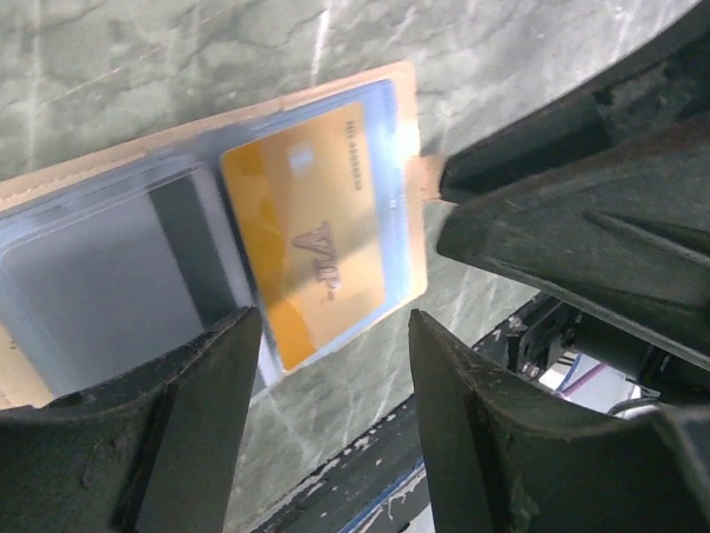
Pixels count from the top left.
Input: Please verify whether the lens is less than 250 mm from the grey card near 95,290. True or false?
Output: true
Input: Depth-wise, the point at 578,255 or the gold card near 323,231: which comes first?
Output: Pretty sure it's the point at 578,255.
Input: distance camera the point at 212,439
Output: The camera is 9.9 cm from the point at 212,439.
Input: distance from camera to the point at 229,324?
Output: Maybe 12.3 cm.
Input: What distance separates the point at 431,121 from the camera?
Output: It's about 19.5 cm away.
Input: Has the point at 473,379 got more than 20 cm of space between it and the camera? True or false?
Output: false
